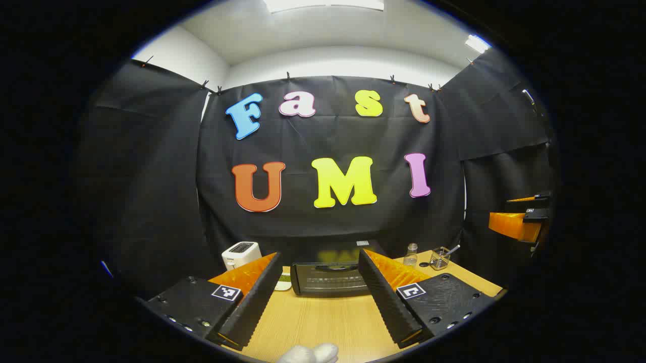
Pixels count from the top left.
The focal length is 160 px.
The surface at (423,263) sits 22.1 inches from the camera.
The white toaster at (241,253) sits 21.0 inches from the camera.
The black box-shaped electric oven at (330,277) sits 16.6 inches from the camera.
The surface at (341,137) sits 33.9 inches from the camera.
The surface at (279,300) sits 16.1 inches from the camera.
